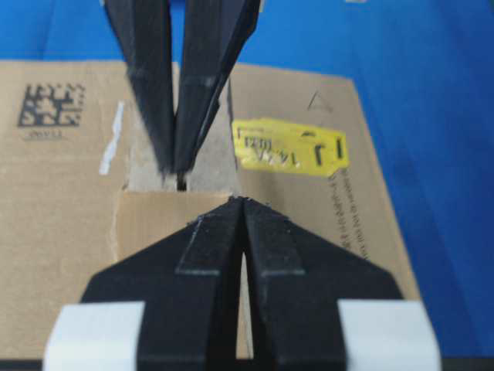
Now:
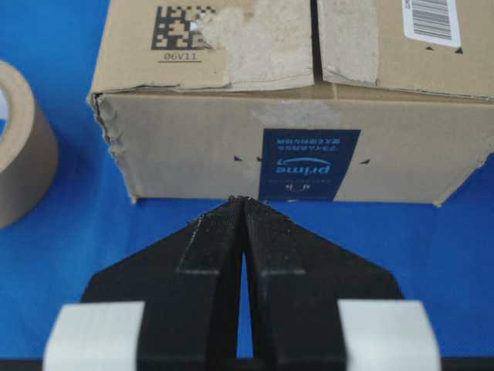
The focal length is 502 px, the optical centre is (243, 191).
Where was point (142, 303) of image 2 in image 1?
on the gripper
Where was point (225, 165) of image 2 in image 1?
out of view
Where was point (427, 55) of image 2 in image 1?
out of view
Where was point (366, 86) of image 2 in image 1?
out of view
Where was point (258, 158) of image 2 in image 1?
out of view
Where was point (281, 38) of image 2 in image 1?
out of view
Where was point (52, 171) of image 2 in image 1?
out of view
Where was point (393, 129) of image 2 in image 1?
out of view
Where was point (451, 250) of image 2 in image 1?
out of view
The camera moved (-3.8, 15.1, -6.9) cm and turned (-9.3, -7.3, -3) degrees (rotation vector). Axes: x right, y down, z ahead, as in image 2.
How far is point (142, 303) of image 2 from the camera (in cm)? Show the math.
In image 1: it moves with the camera, so can't triangulate
Depth by eye ~ 8.6 cm
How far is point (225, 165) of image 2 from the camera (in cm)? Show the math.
In image 1: out of view, so can't triangulate
Depth by eye ~ 28.1 cm
